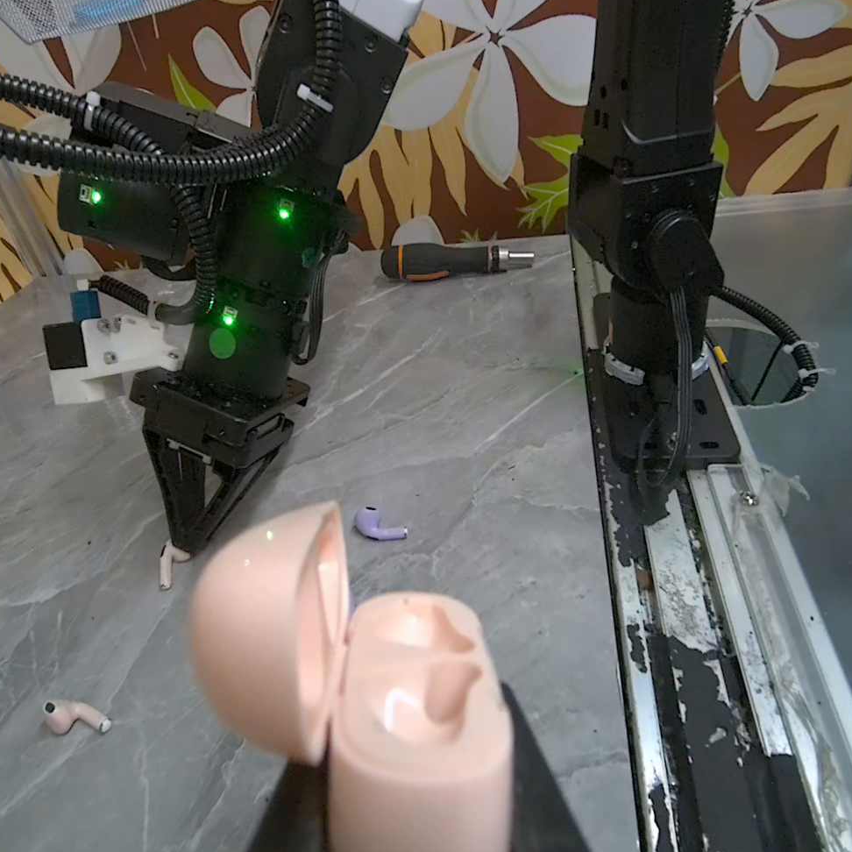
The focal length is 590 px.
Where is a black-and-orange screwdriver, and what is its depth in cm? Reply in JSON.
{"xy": [422, 261], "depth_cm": 59.6}
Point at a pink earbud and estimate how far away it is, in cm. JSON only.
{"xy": [60, 710], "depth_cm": 29.0}
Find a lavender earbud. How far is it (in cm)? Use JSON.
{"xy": [370, 528], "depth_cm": 35.3}
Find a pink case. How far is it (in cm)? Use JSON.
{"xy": [399, 791], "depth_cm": 5.9}
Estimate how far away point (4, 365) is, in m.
0.614
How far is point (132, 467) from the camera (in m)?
0.445
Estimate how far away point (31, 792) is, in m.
0.267
